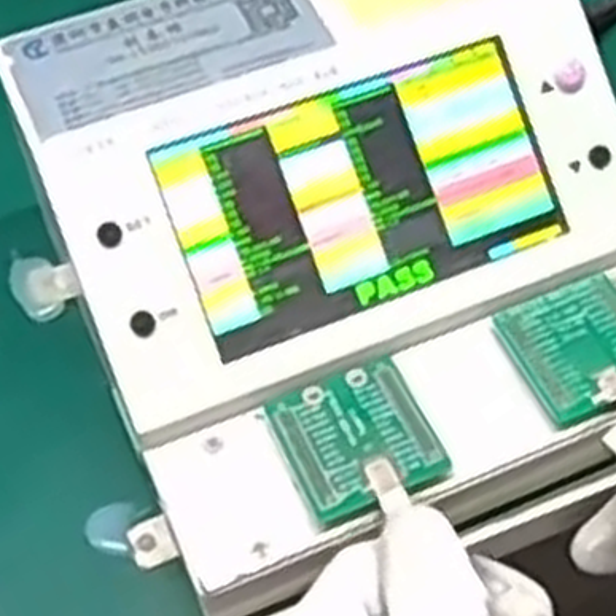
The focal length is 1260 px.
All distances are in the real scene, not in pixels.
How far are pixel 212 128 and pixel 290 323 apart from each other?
5.9cm

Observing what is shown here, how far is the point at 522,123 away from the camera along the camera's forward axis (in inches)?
14.77

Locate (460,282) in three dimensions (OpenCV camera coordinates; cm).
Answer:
(4.5, -0.8, 36.8)

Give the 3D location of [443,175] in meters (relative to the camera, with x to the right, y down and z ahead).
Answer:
(0.040, -0.039, 0.372)

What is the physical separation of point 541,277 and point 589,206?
1.05 inches

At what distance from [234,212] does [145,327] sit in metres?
0.04

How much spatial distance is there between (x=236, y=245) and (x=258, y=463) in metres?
0.06

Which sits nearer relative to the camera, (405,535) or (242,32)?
(405,535)

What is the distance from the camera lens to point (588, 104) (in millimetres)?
376

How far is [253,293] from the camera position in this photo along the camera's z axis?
1.172ft

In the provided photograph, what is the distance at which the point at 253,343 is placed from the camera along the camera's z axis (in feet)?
1.17

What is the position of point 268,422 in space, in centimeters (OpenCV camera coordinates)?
(-1.1, 3.2, 35.4)

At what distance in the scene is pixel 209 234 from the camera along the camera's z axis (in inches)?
13.98

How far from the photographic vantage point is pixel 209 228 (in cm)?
35.5

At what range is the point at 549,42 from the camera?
0.37 meters

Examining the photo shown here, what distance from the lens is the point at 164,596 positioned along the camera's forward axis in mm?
361

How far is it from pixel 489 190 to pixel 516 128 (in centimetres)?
2.1

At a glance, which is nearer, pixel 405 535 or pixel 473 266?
pixel 405 535

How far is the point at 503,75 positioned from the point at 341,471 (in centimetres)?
12.8

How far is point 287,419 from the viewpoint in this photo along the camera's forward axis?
353mm
